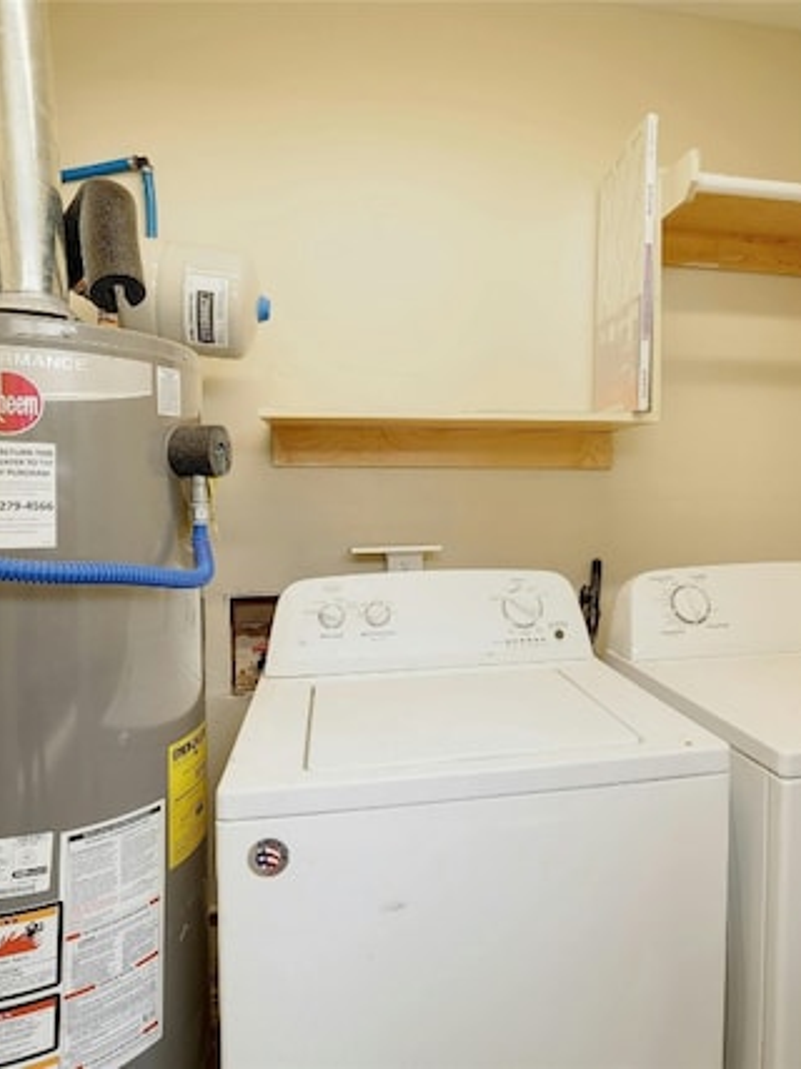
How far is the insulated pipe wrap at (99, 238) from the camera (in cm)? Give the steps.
Edge pixels: (97, 178), (110, 314)
Physical size ~ 18.4 cm
Size in pixels = sqrt((110 - 97)**2 + (314 - 178)**2) = 137 px
Focal length ~ 690 px
Depth = focal length * physical size / size in pixels = 690 * 18.4 / 137 = 92.7 cm
